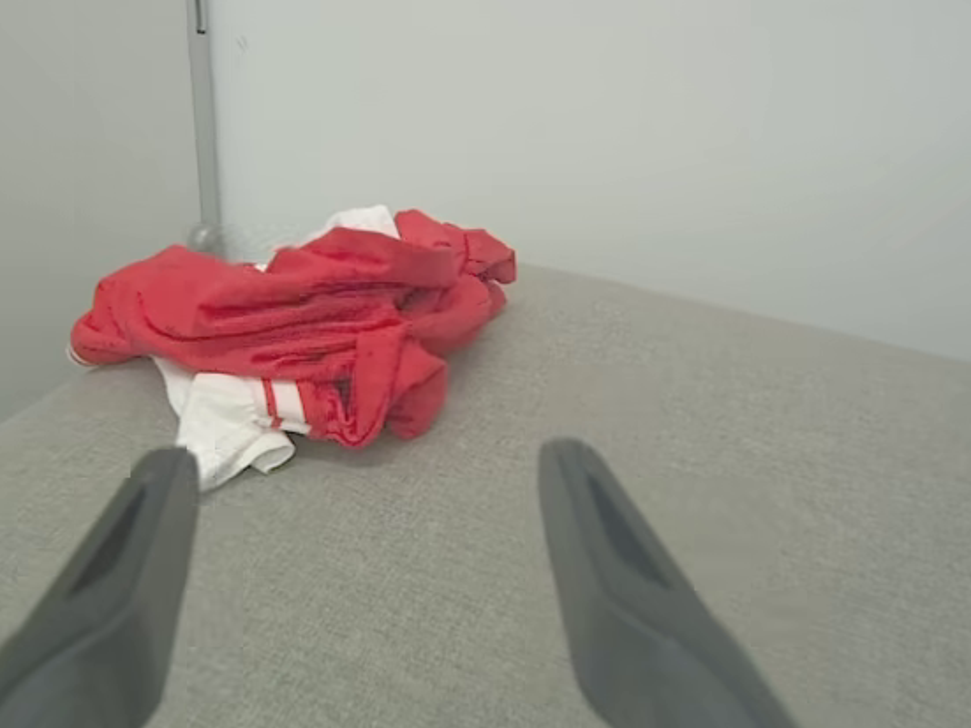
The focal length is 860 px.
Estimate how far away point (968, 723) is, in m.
0.246
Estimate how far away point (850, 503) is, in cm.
33.2
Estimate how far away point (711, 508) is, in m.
0.325
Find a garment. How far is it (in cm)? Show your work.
Location: (337, 323)
Edge pixels: (279, 250), (325, 437)
Size in pixels = √((325 - 279)² + (437 - 250)²) = 193 px
Physical size ≈ 7.7 cm
Depth = focal length · physical size / size in pixels = 860 · 7.7 / 193 = 34.3 cm
